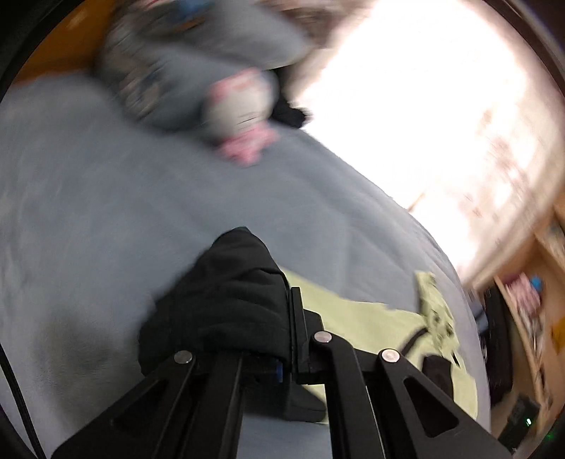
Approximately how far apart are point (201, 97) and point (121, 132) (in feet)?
0.575

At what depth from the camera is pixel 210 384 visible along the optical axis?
5.2cm

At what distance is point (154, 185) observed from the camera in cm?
26.5

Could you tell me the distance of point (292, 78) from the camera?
3.239 feet

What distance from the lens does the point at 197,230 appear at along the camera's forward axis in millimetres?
258

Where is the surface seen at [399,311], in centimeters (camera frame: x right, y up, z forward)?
(24.8, -15.0, 39.2)

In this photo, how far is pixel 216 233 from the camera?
0.895 ft

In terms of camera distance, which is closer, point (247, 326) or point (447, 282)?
point (247, 326)

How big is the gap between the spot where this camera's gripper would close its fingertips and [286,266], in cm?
17.8

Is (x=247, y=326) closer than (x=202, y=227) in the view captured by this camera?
Yes

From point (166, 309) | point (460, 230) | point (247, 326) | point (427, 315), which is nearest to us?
point (247, 326)

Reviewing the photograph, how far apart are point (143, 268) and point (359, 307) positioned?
315 mm

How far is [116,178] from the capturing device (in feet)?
0.750

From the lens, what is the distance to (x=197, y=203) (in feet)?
0.953

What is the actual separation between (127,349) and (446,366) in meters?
0.593

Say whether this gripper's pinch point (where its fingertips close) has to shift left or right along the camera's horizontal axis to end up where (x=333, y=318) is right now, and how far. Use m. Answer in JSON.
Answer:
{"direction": "right", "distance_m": 0.072}

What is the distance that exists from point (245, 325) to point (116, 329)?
138 millimetres

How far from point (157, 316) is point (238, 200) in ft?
0.773

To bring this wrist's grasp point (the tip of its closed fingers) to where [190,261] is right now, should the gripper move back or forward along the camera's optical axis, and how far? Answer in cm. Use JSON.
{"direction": "forward", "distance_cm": 9.3}

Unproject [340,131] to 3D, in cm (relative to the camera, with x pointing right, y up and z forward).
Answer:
(34.2, 62.1, 110.6)

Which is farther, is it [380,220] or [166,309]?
[380,220]

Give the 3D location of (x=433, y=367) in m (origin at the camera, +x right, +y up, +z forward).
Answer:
(0.319, -0.266, 0.313)

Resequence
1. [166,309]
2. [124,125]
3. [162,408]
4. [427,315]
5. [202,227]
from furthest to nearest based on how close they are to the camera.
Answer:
[427,315], [124,125], [202,227], [166,309], [162,408]

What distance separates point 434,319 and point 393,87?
117.7cm

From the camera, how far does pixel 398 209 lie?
1057mm

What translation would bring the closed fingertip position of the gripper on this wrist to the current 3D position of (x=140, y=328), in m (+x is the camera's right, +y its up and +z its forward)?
(-0.120, -0.041, 0.017)

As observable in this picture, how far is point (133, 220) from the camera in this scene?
209mm
